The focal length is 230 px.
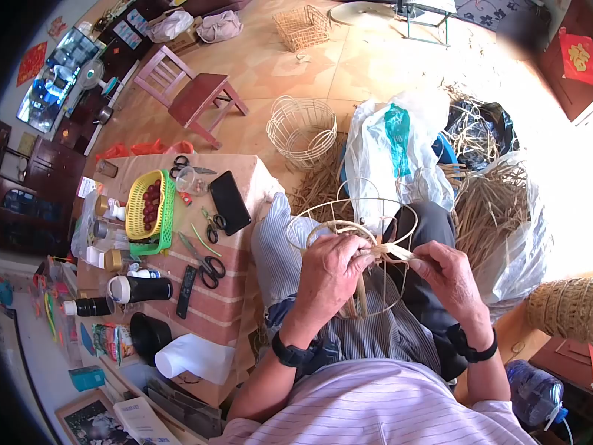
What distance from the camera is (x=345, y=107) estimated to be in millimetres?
1001

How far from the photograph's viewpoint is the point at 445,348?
313mm

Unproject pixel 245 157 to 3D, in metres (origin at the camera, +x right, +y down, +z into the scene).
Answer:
(-0.141, -0.173, 0.585)

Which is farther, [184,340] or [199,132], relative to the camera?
[199,132]

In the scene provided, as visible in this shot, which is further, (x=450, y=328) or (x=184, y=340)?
(x=184, y=340)

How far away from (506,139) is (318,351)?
4.058ft

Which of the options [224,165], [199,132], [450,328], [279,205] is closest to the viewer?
[450,328]

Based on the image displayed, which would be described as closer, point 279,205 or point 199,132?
point 279,205

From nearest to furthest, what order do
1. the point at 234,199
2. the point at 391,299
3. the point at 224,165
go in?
the point at 391,299, the point at 224,165, the point at 234,199

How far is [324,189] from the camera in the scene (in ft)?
3.014

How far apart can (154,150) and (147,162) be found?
411mm

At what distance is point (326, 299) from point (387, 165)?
0.586 m

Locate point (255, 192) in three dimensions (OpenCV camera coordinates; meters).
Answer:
(-0.107, -0.078, 0.580)

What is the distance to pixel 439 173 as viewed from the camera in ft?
2.310

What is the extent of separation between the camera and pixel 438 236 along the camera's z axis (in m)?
0.379

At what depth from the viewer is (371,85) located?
1.003 meters

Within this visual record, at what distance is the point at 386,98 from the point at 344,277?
103.4 cm

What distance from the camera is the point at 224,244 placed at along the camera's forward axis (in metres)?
0.543

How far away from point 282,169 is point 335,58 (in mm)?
782

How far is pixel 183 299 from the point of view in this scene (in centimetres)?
52.8

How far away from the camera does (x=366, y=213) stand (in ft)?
2.143

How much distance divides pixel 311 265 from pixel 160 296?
1.713 feet

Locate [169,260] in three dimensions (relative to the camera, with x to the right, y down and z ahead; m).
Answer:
(-0.375, 0.106, 0.585)
